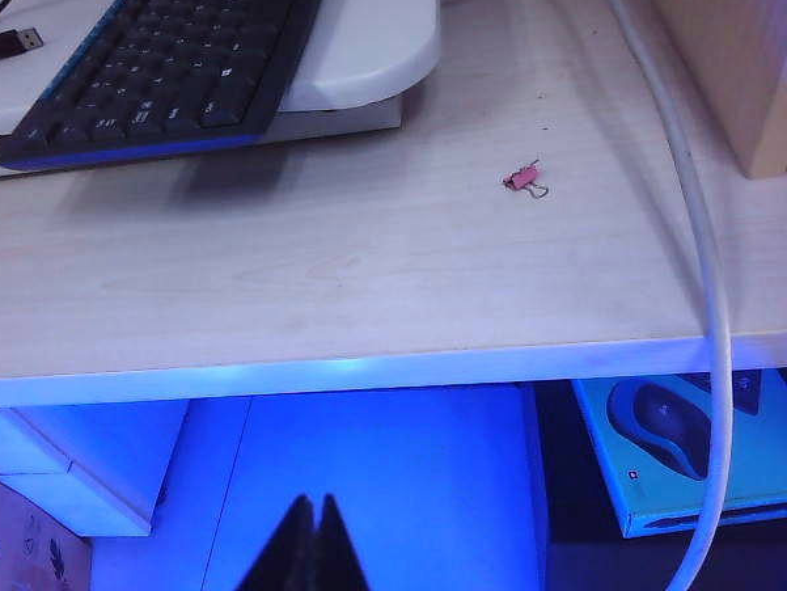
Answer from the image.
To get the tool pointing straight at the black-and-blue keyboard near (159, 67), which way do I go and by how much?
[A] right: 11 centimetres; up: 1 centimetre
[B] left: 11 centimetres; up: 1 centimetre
B
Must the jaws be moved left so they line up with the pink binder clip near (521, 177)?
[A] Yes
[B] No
B
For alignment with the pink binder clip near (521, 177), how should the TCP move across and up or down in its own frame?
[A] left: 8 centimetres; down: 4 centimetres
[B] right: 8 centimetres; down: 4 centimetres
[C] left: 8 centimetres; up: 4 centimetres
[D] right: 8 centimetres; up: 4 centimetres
B
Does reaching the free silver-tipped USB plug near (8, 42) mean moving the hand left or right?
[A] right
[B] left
B
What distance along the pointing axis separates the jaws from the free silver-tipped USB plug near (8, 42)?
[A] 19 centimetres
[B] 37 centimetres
B
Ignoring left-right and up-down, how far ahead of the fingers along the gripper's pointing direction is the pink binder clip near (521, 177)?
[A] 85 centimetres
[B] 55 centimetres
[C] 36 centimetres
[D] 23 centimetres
D
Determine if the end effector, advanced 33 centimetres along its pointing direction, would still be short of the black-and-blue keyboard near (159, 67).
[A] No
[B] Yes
A
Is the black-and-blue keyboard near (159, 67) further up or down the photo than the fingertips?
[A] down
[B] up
B
